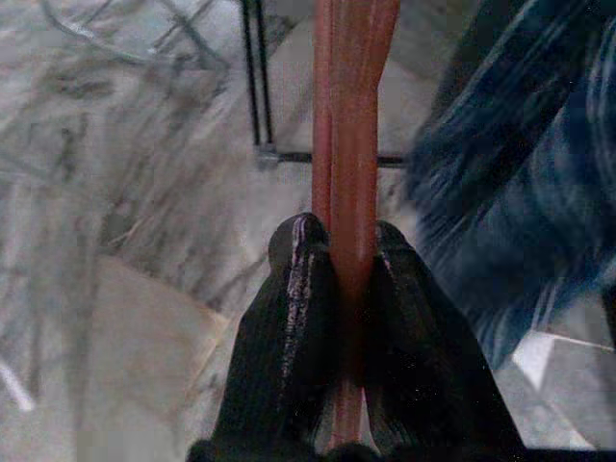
Give me the range from the camera to the surface at column 214, row 292. Use cm. -> Roughly 77.5 centimeters.
Checking: how far is the surface at column 307, row 304 from the surface at column 190, row 75 in cm? -> Roughly 112.2 centimeters.
What depth does the camera see the surface at column 601, row 408 at in cm? -> Roughly 65.3 centimeters.
How far away from the viewer does the surface at column 205, row 157 sit in cm? -> Roughly 92.2 centimeters.
